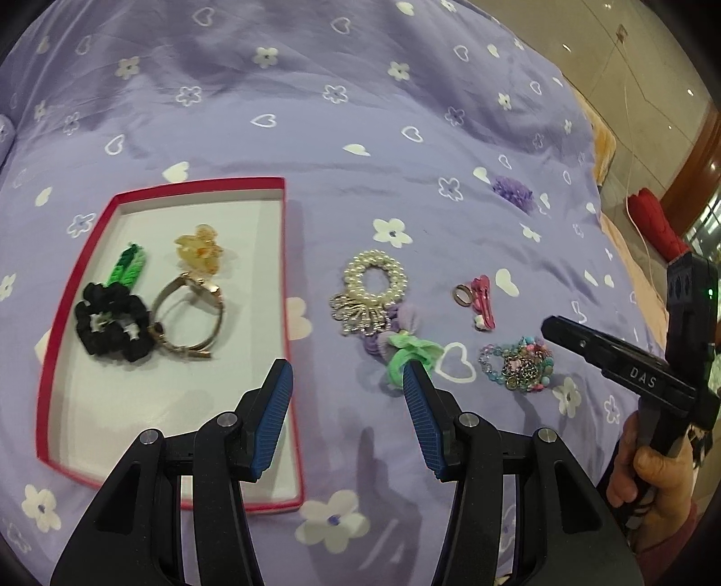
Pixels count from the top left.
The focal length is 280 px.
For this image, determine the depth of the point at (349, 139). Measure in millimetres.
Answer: About 356 millimetres.
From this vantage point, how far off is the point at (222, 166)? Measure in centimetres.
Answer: About 29.7 centimetres.
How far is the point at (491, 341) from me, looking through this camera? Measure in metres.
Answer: About 0.236 metres.
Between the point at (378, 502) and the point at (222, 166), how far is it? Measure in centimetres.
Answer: About 37.4 centimetres.
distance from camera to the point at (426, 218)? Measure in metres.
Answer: About 0.309 metres.
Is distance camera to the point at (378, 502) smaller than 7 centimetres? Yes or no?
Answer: No.
